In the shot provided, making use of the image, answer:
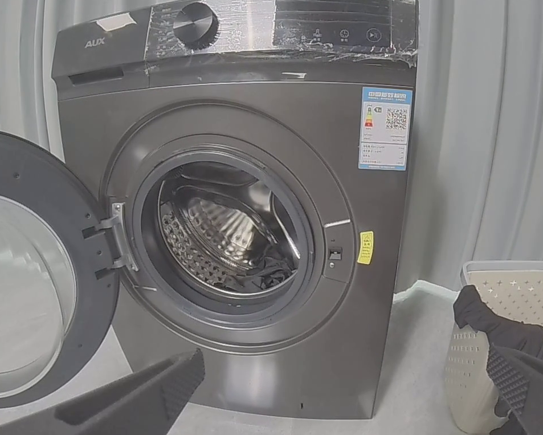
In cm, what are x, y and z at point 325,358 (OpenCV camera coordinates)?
(9.5, 27.3, 53.5)

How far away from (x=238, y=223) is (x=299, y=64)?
51.0cm

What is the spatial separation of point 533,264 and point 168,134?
84.2cm

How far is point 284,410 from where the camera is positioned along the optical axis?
62.7 cm

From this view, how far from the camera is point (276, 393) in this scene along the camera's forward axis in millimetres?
605

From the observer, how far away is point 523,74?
686 millimetres

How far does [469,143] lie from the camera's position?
2.694 feet

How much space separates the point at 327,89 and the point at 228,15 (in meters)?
0.171

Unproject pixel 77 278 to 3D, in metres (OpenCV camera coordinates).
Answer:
(-0.335, 0.104, 0.476)

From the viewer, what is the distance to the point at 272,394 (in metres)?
0.609

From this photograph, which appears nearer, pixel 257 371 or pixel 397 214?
pixel 397 214

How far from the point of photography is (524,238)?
89.1 centimetres

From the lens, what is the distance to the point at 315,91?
1.196ft

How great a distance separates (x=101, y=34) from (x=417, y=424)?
1.008 m

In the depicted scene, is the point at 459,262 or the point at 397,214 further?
the point at 459,262

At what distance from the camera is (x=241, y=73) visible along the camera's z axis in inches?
14.84

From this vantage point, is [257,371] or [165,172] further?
[257,371]

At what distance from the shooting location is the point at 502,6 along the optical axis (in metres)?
0.598

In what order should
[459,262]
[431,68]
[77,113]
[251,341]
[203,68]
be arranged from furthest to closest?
[459,262]
[431,68]
[251,341]
[77,113]
[203,68]

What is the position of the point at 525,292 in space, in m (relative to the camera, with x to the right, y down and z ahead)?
(0.635, 0.206, 0.568)

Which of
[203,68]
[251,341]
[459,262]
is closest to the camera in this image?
[203,68]

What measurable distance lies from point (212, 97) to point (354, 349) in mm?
490

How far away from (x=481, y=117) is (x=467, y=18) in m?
0.340
